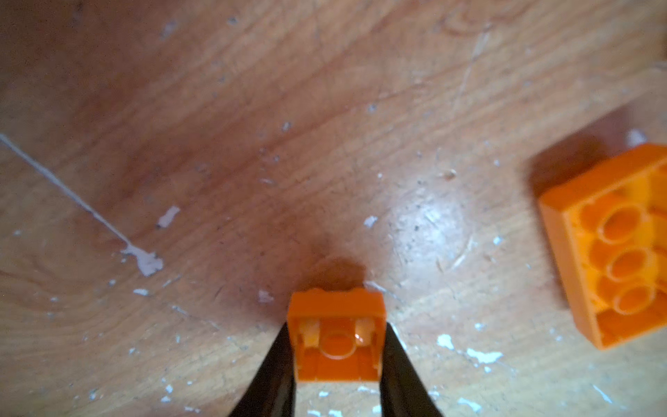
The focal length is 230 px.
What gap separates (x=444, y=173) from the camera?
75 mm

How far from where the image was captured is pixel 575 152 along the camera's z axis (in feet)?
0.24

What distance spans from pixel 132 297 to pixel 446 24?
5.34 inches

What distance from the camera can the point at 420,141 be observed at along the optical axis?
71 millimetres

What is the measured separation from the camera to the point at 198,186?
0.245ft

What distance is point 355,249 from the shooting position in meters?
0.08

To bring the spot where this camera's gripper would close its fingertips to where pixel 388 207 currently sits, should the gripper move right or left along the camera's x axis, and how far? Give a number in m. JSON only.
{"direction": "right", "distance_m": 0.017}

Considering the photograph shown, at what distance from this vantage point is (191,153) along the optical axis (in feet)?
0.23

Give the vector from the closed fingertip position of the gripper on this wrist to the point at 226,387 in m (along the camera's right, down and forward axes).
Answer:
(-0.052, 0.031, 0.014)

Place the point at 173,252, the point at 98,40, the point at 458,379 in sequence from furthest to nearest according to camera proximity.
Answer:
1. the point at 458,379
2. the point at 173,252
3. the point at 98,40

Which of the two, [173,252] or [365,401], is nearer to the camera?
[173,252]

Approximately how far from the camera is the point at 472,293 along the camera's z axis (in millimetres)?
92

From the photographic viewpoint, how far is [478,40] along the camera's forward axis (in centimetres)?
6.2

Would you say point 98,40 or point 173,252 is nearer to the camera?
point 98,40

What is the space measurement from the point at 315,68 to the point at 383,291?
2.97 inches

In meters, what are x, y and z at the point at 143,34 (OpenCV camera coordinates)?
(-0.050, -0.040, 0.060)

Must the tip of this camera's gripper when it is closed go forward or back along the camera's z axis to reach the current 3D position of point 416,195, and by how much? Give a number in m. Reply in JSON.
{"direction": "back", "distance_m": 0.018}

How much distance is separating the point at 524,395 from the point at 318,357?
111 mm

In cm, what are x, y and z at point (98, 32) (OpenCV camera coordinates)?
(-6.1, -4.1, 6.0)

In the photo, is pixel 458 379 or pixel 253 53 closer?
pixel 253 53

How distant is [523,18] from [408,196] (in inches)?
2.06

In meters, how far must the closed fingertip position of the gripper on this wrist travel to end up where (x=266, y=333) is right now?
0.03

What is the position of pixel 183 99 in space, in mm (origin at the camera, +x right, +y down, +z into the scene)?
(-43, -27, 66)

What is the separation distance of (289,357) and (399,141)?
0.256 feet

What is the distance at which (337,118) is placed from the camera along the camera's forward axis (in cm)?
6.8

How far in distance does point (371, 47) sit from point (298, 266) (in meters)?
0.07

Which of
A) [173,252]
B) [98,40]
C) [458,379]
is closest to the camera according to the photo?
[98,40]
